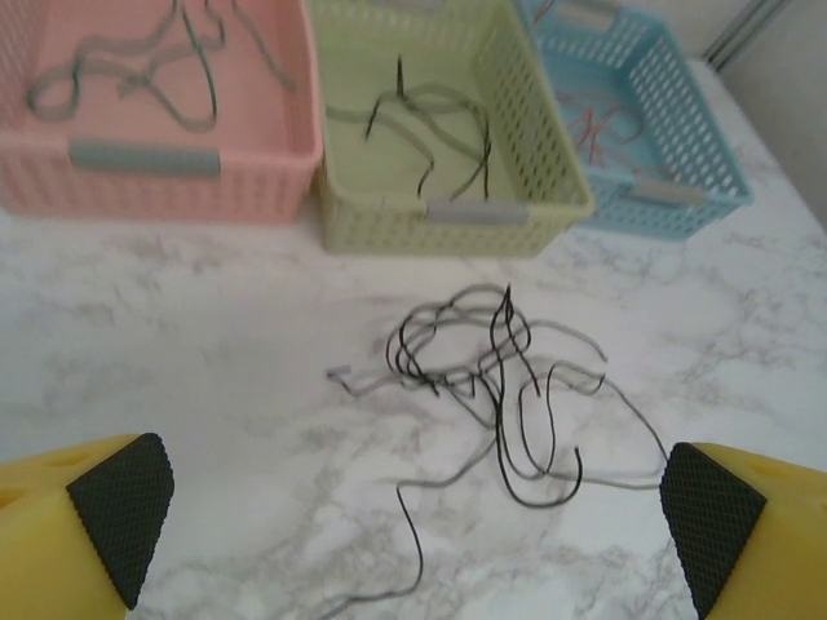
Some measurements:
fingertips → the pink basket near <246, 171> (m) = 0.276
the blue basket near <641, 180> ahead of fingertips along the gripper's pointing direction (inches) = 14.5
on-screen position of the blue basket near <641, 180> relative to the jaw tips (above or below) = above
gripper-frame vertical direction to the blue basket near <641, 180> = down
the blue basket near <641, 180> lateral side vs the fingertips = right
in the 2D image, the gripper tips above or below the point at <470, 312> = below
